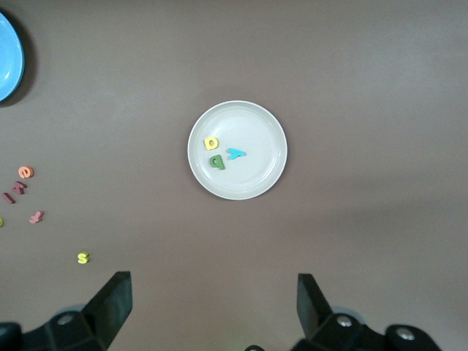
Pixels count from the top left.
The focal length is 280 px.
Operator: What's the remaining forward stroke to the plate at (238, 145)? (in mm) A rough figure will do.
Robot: 430
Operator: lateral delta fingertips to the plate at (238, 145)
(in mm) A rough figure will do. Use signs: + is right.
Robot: 19
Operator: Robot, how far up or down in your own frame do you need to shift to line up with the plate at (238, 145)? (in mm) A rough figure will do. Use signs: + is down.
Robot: -74
